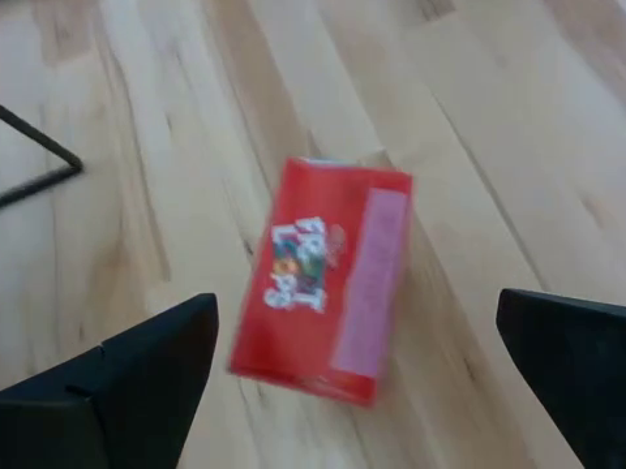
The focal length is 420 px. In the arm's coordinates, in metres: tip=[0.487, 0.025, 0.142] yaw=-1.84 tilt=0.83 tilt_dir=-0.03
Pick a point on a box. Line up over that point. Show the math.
Box: pixel (324, 293)
Where the gripper would land: (364, 322)
Error right in the image ≈ -0.011 m
Error up in the image ≈ 0.008 m
Image right, in the arm's axes = (cos(yaw), sin(yaw)) = (cos(-1.84), sin(-1.84)) = (-0.266, -0.964)
Image up, in the arm's axes = (-sin(yaw), cos(yaw)) = (0.964, -0.266)
Move = error right * image right + error up * image up = -0.011 * (-0.266, -0.964) + 0.008 * (0.964, -0.266) = (0.011, 0.008) m
Target = tip + move = (0.487, 0.025) + (0.011, 0.008) = (0.498, 0.033) m
Distance to move = sqrt(0.011^2 + 0.008^2) = 0.014 m
Already lined up (within 0.02 m)? 0.014 < 0.02, so yes
